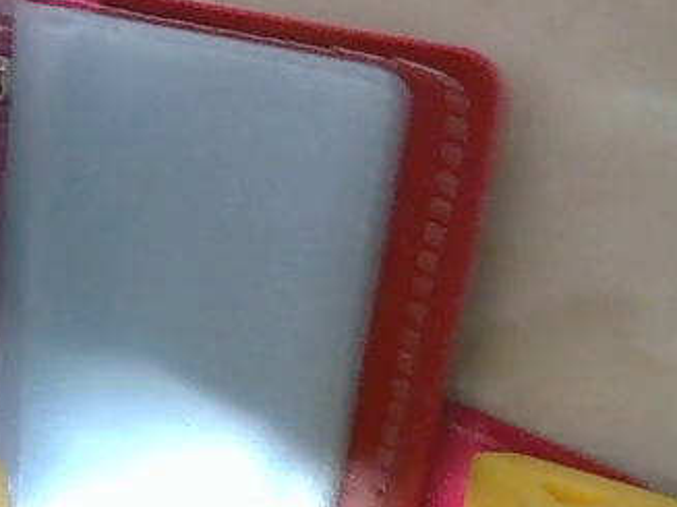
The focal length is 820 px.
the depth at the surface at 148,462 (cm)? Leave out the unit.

11.7

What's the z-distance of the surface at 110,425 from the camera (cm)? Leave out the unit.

11.8

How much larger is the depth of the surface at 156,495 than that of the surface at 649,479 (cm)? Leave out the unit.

2.5

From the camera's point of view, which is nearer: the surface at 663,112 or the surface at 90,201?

surface at 663,112

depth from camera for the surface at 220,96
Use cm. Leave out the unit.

9.7

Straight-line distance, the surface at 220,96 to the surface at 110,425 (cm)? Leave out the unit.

5.2

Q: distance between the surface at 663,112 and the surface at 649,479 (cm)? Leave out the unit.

3.9

